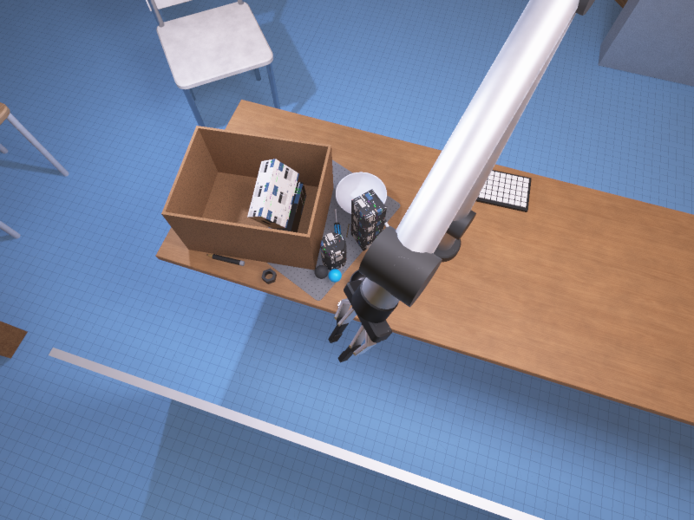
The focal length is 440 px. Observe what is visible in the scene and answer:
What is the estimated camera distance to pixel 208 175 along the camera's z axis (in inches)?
55.58

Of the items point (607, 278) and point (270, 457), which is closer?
point (607, 278)

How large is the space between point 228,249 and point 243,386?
75.6cm

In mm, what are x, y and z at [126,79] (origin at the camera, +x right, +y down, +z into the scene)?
(-1250, -1024, 2507)

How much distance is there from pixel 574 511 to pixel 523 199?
1.177m

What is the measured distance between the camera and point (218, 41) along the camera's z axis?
1985 millimetres

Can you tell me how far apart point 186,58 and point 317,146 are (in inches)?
42.29

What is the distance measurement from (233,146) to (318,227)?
36.6cm

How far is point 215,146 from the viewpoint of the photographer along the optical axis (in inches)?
53.35

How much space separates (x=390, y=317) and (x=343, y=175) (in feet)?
1.679

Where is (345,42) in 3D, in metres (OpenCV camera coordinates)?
(-0.008, -1.288, 2.625)

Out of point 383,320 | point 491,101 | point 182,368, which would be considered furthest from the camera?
point 182,368

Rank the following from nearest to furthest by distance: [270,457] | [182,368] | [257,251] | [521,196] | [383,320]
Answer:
[383,320], [257,251], [521,196], [270,457], [182,368]

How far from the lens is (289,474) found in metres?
1.686

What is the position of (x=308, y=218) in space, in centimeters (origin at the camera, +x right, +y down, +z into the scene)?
(-12.3, -13.1, 141.1)

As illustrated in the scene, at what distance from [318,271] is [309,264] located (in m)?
0.037

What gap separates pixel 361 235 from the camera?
129.7 centimetres

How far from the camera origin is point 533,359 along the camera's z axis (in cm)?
123.4

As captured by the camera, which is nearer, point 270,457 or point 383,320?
point 383,320

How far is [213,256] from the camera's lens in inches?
52.97

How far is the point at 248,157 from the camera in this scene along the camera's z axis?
137.5cm

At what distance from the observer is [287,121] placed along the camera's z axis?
5.173 ft

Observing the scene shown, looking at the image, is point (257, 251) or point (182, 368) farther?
point (182, 368)
